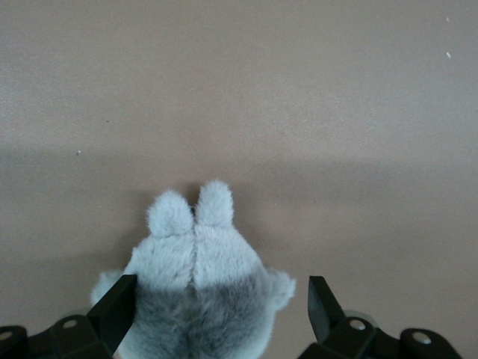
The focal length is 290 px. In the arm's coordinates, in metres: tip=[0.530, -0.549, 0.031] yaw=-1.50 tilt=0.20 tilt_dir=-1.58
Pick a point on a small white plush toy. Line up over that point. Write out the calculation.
Small white plush toy: at (210, 299)
Going straight down, the gripper lands at: (223, 292)
Error right in the image ≈ -0.009 m
Error up in the image ≈ 0.009 m, ignoring height (the point only appears below the landing spot because of the viewpoint)
Image right, in the arm's axes = (cos(yaw), sin(yaw)) = (cos(-1.50), sin(-1.50)) = (0.071, -0.997)
Image up, in the arm's axes = (-sin(yaw), cos(yaw)) = (0.997, 0.071)
Move = error right * image right + error up * image up = -0.009 * (0.071, -0.997) + 0.009 * (0.997, 0.071) = (0.008, 0.010) m
Target = tip + move = (0.530, -0.549) + (0.008, 0.010) = (0.538, -0.539) m
Length of the move = sqrt(0.008^2 + 0.010^2) = 0.013 m
Lined up to begin with (within 0.02 m)? 0.013 < 0.02, so yes
